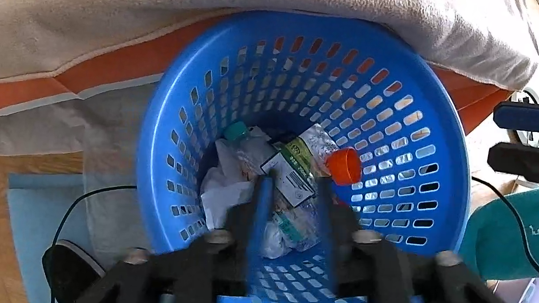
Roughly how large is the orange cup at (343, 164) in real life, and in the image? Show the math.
Real size ≈ 4.5 cm
Endpoints: (340, 149), (348, 185)
Size in the image = √((348 - 340)² + (185 - 149)²) = 37 px
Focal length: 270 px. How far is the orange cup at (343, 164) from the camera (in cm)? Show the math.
Depth = focal length · real size / size in the image = 270 · 4.5 / 37 = 32.8 cm
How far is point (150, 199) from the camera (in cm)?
12.9
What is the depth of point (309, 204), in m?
0.336
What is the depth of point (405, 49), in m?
0.215
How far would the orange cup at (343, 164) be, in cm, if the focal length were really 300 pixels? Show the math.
Depth = focal length · real size / size in the image = 300 · 4.5 / 37 = 36.5 cm
